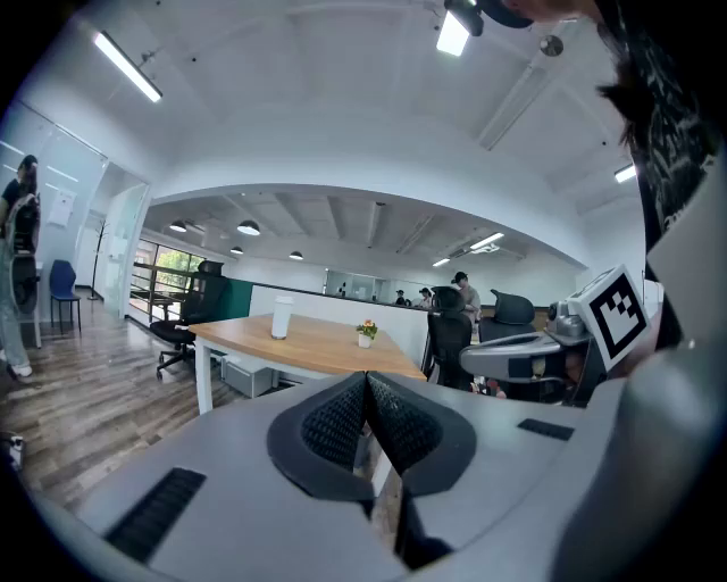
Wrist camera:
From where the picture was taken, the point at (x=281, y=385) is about 1566 millimetres away.
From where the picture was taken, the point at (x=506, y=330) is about 685 millimetres away.
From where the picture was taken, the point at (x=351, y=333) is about 1213 millimetres away.
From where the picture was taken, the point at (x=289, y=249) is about 6863 millimetres away.
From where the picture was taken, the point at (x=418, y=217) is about 4745 millimetres away.
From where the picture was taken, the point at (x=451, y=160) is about 1915 millimetres away.
